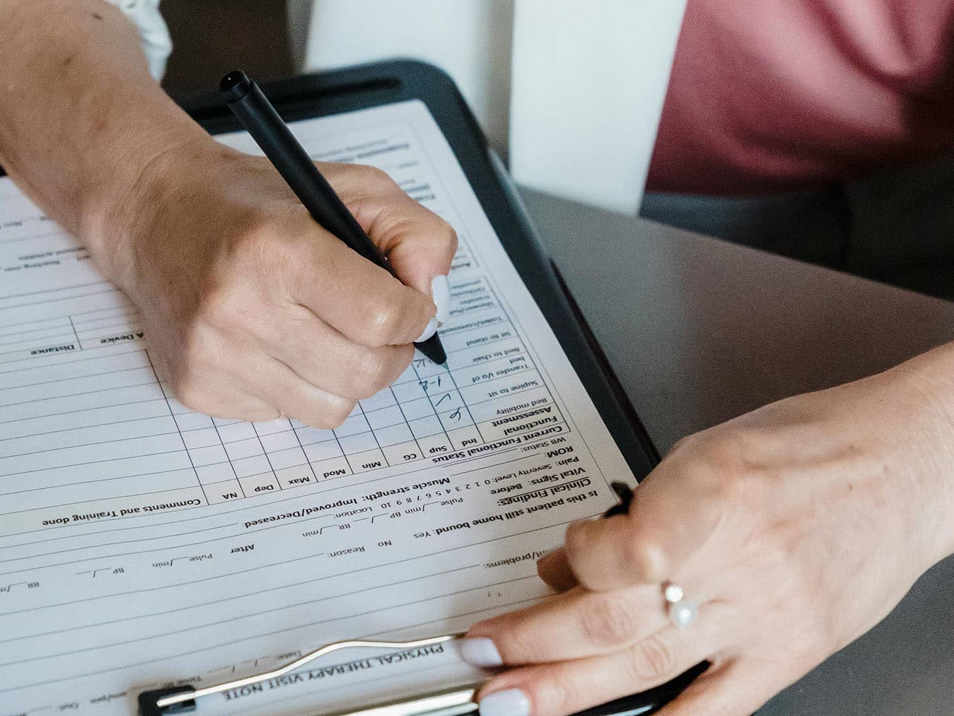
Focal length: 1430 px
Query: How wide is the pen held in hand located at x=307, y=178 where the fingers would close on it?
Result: 1.0 cm
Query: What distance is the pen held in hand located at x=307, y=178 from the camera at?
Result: 46.4 cm
